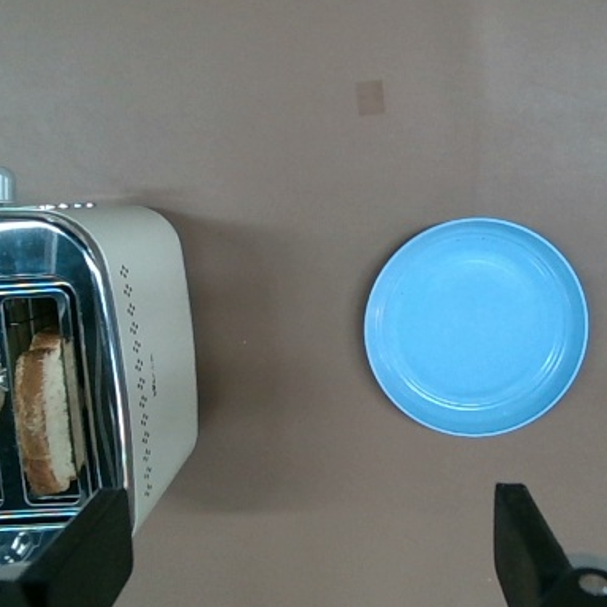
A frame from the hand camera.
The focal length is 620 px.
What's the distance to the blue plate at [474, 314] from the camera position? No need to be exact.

56 cm

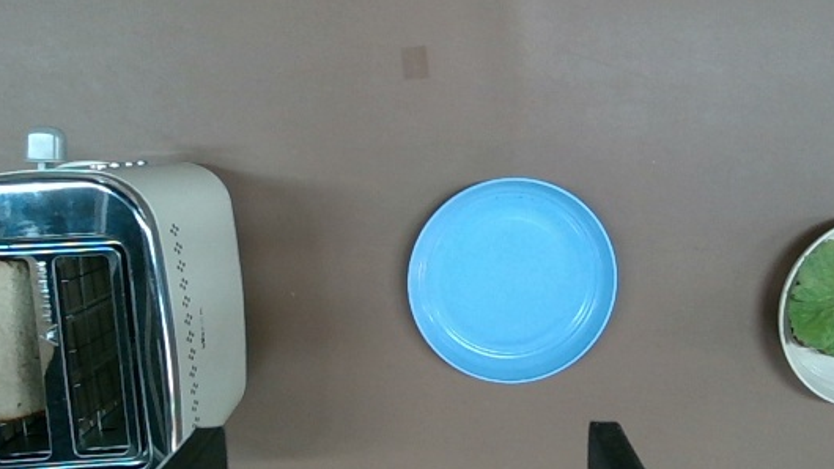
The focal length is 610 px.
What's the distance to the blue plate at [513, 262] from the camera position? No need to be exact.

59 cm

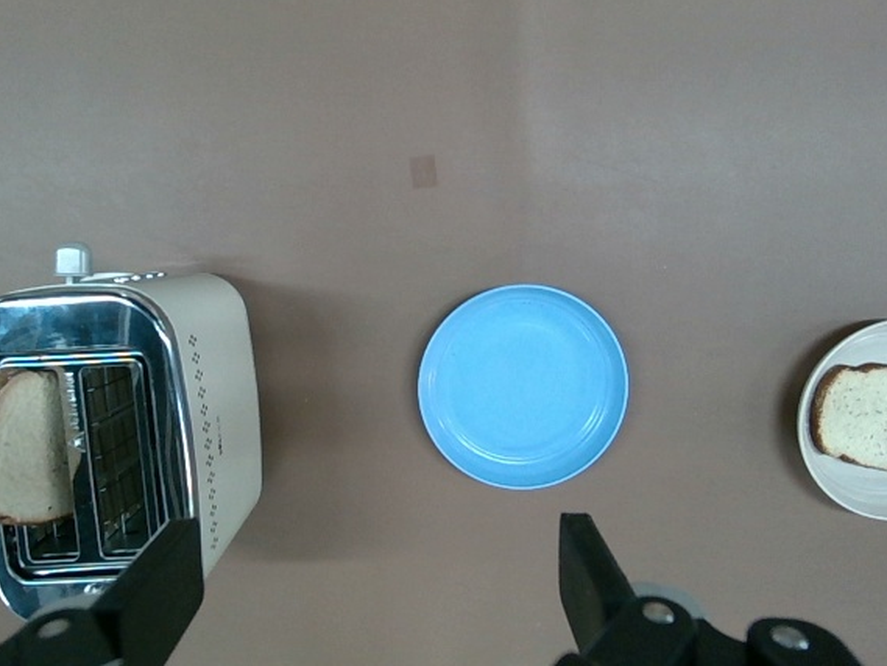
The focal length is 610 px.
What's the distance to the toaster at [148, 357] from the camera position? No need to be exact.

41 cm

